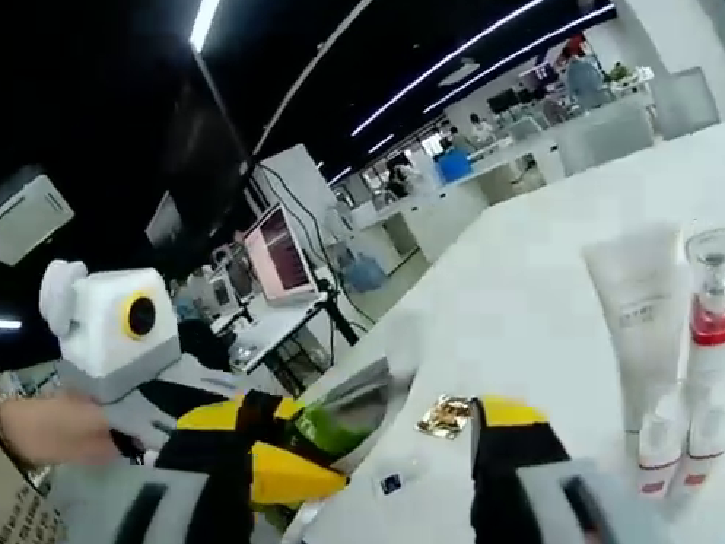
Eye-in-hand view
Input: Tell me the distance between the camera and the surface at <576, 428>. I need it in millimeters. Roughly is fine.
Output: ~203 mm.
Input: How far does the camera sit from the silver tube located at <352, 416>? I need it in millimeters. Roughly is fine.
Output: ~113 mm.
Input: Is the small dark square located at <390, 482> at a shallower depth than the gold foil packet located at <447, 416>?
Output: Yep.
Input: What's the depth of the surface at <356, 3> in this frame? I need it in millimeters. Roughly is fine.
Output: ~2014 mm.
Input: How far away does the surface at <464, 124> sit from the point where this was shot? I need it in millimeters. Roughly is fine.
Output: ~5037 mm.
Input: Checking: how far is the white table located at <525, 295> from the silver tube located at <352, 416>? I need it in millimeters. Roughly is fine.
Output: ~446 mm.
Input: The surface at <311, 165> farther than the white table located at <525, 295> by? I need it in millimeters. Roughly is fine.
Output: ~3935 mm.
